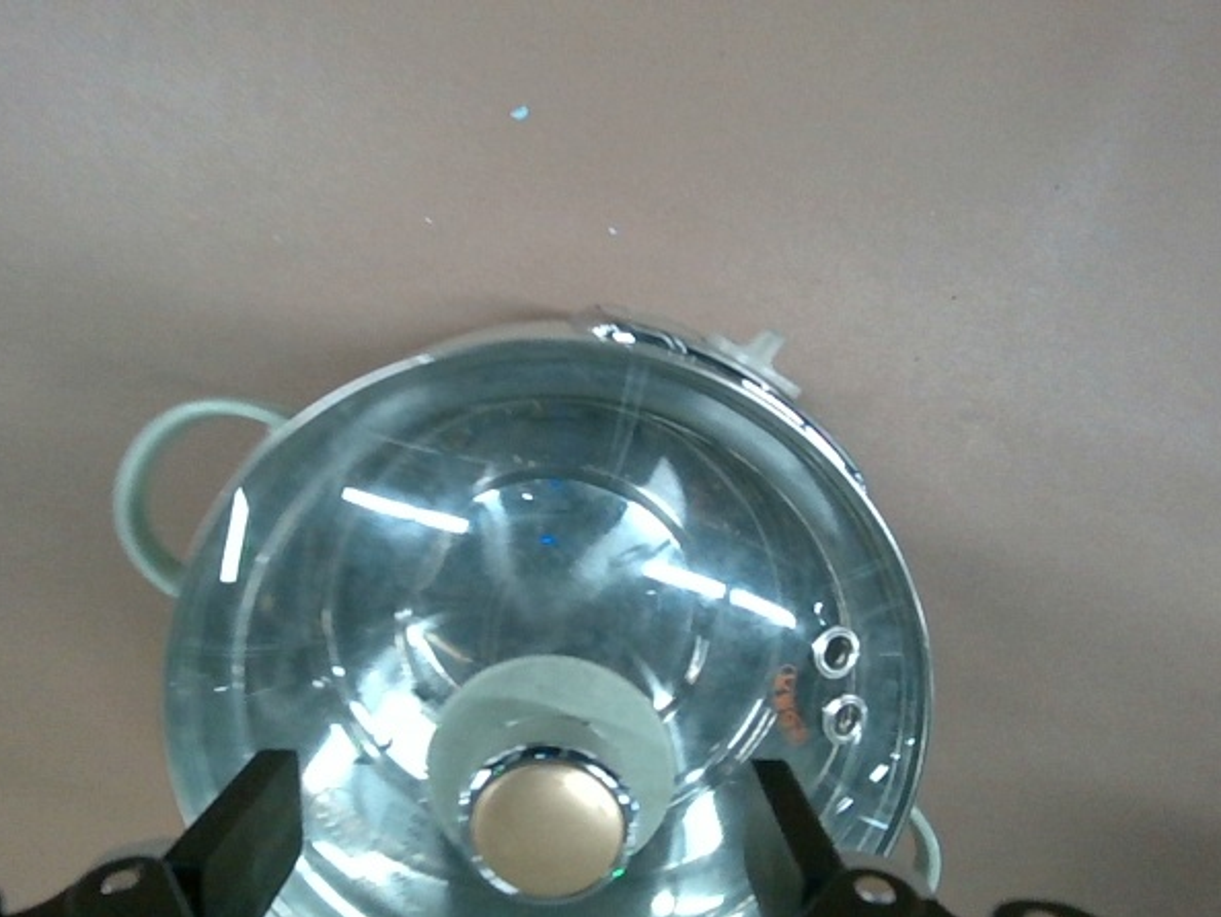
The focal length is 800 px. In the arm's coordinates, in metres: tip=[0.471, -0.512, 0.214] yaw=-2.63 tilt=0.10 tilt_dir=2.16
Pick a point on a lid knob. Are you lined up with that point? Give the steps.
Lid knob: pixel (549, 819)
Where the gripper would land: (532, 716)
Error right in the image ≈ 0.004 m
Error up in the image ≈ -0.019 m
Image right, in the arm's axes = (cos(yaw), sin(yaw)) = (cos(-2.63), sin(-2.63)) = (-0.872, -0.490)
Image up, in the arm's axes = (-sin(yaw), cos(yaw)) = (0.490, -0.872)
Move = error right × image right + error up × image up = 0.004 × (-0.872, -0.490) + (-0.019) × (0.490, -0.872) = (-0.013, 0.015) m
Goal = tip + move = (0.471, -0.512) + (-0.013, 0.015) = (0.458, -0.497) m
Length of the move = √((-0.013)² + 0.015²) = 0.01985 m
Lined up (within 0.02 m)? 0.01985 < 0.02, so yes
